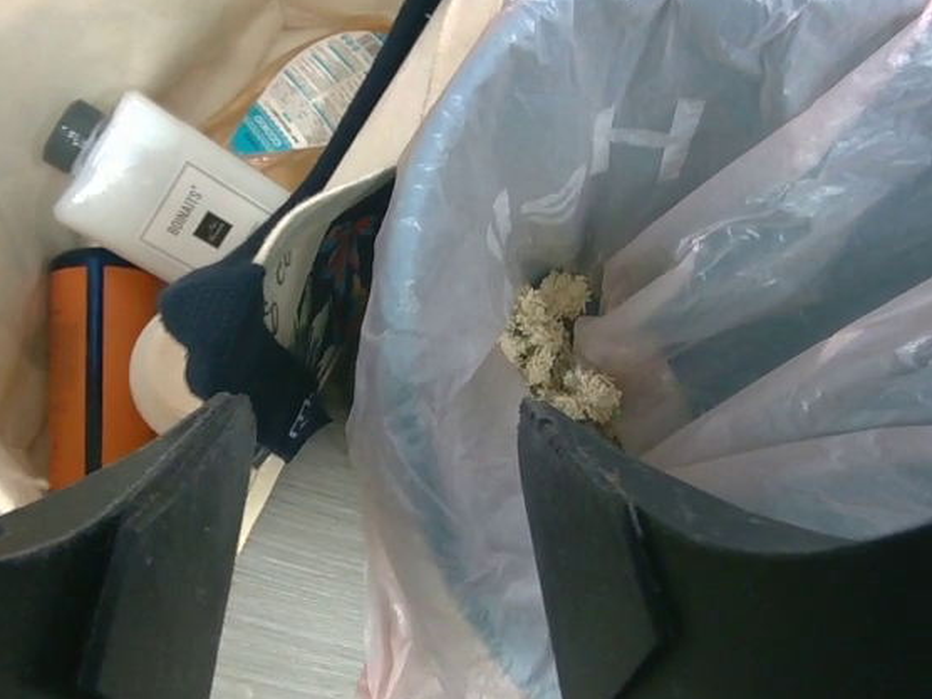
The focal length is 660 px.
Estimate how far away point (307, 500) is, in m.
0.402
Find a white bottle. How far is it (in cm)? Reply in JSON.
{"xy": [156, 193], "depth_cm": 32.0}
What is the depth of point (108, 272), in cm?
34.7
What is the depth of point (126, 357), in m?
0.348
